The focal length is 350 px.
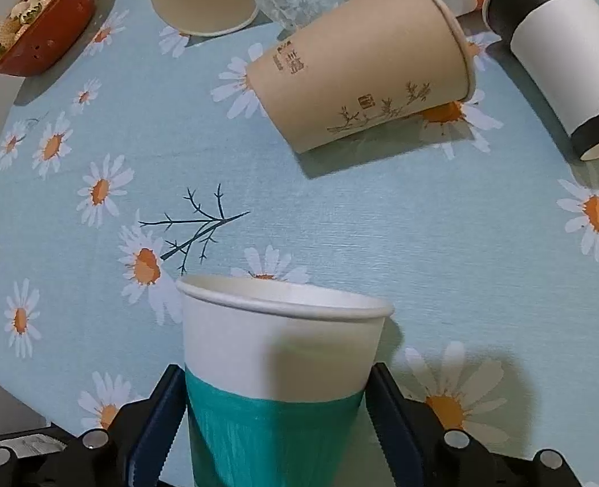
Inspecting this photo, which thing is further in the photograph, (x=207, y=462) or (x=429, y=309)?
(x=429, y=309)

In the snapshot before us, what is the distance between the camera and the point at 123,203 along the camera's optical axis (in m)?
0.208

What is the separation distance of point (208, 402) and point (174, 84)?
21.8cm

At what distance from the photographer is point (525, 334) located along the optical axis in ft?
0.433

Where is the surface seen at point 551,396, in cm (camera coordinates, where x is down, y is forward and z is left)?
(6.6, 12.1, -12.1)

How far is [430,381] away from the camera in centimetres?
13.9

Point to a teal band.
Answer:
[277, 408]

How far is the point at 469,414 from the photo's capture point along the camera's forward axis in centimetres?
13.0

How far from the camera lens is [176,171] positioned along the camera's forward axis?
201 millimetres

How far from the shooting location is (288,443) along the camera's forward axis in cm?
8.8

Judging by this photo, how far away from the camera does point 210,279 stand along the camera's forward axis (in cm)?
13.2

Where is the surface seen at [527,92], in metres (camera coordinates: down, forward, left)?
(-0.091, 0.156, -0.131)

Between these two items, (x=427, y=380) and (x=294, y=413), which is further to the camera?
(x=427, y=380)

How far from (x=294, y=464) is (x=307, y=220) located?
11.2cm

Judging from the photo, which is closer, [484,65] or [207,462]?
[207,462]

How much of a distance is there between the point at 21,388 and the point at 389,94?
328 mm

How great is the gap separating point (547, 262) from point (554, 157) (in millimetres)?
58

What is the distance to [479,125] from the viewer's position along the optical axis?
16.0cm
